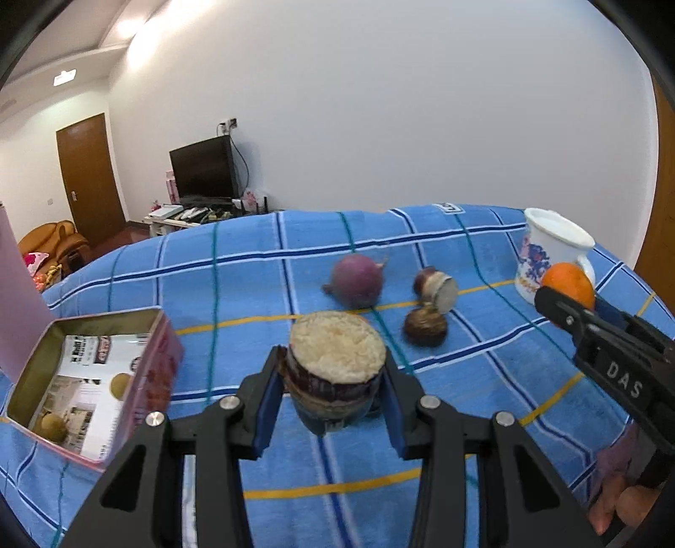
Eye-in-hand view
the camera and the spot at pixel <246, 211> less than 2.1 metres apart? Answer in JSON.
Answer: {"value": true}
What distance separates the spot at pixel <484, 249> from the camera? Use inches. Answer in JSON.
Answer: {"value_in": 11.6}
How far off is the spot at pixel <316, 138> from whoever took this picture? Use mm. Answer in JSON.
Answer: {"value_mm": 1210}
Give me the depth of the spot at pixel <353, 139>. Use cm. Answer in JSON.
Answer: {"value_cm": 112.3}
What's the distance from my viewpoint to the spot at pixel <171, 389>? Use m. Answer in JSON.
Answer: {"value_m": 0.174}
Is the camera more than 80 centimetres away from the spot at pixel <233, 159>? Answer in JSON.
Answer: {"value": true}
